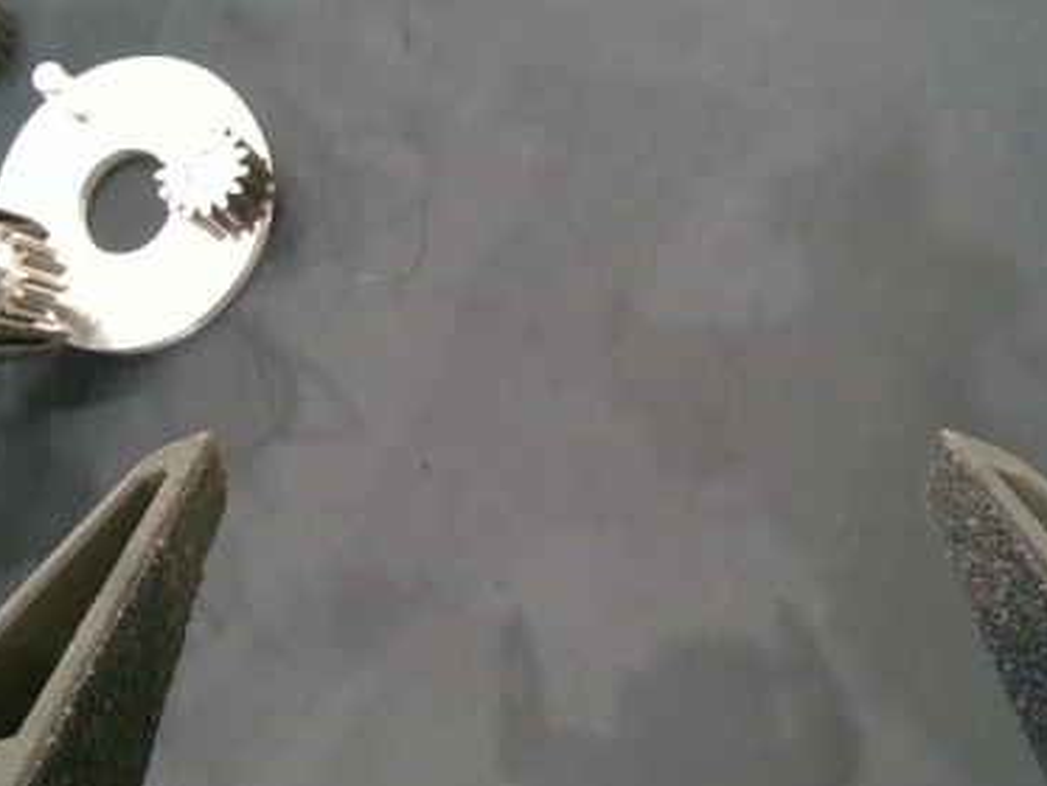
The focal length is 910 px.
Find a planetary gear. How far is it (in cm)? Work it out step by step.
Location: (7, 273)
Endpoints: (5, 326), (13, 228)
Size in the image = sqrt((13 - 5)^2 + (326 - 228)^2) = 98 px
Actual size ≈ 4.2 cm
Depth = focal length * actual size / size in the image = 910 * 4.2 / 98 = 39.0 cm
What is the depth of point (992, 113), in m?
0.35
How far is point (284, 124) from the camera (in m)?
0.41
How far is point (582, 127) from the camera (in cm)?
37.9
